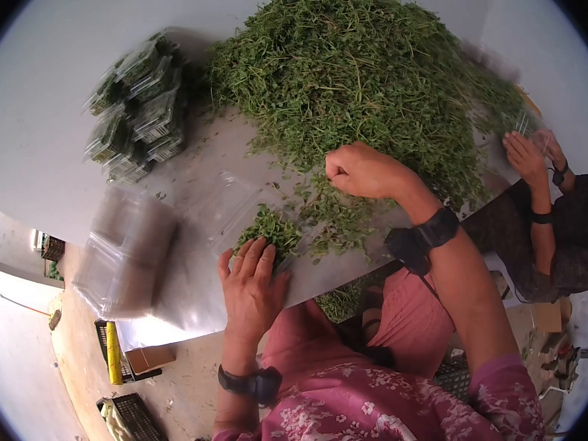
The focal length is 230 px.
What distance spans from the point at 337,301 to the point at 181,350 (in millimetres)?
1006

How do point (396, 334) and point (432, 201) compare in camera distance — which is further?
point (396, 334)

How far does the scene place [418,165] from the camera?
349 mm

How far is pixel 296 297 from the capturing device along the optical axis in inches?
13.85

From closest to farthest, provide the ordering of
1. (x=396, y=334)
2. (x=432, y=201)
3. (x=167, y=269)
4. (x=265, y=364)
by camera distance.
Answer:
1. (x=432, y=201)
2. (x=396, y=334)
3. (x=167, y=269)
4. (x=265, y=364)

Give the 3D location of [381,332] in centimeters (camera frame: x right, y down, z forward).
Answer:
(16.3, 20.7, 36.1)

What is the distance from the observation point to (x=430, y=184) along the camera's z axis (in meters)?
0.361

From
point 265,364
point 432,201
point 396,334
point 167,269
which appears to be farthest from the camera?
point 265,364

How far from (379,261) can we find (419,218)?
0.125 metres

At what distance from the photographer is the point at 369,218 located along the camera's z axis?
364mm

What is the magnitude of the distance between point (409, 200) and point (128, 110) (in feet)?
2.212

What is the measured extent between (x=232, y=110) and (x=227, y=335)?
1.678 feet

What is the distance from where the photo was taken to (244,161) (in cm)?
45.4

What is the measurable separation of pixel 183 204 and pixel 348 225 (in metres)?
0.339

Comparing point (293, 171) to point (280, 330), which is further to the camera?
point (280, 330)

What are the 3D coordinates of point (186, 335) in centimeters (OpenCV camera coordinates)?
(-20.4, 21.6, 35.3)

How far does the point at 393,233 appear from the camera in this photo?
26.2cm

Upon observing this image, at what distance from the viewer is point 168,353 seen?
1101 mm

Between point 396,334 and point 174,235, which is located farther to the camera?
point 174,235

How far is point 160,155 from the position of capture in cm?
47.2

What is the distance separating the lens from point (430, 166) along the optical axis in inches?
13.09

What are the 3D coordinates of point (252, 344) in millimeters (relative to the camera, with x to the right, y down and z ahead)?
(-59, 175, 281)

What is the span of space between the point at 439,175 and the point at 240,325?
43.5 cm
